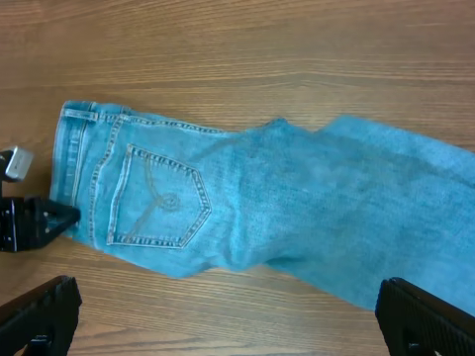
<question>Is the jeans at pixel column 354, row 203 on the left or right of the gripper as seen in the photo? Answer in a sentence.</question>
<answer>Measured against the claw, the jeans at pixel column 354, row 203 lie right.</answer>
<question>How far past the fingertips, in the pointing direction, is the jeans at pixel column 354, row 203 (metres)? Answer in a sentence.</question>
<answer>Measured along the approach axis, the fingertips are short of the jeans at pixel column 354, row 203 by 0.287 meters.</answer>
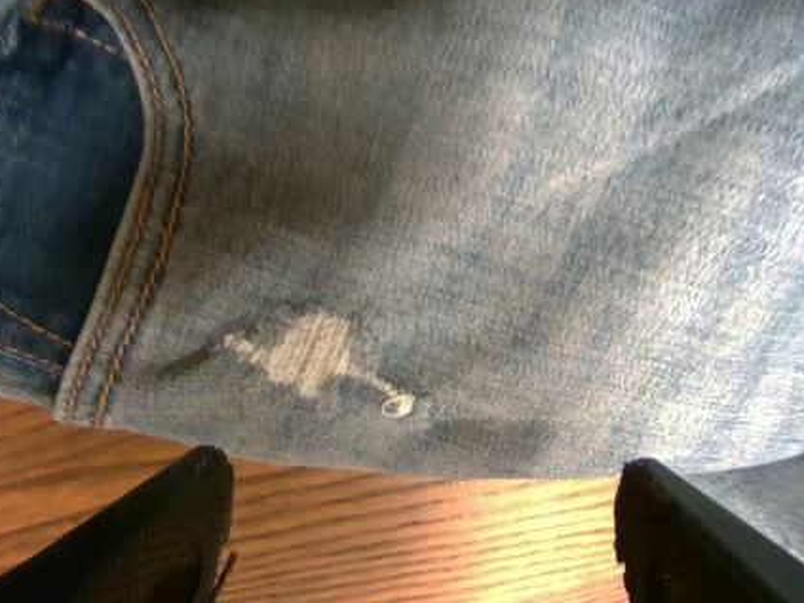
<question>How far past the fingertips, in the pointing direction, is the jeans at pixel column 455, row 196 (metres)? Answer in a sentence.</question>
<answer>Measured along the approach axis, the fingertips are short of the jeans by 0.067 meters.</answer>
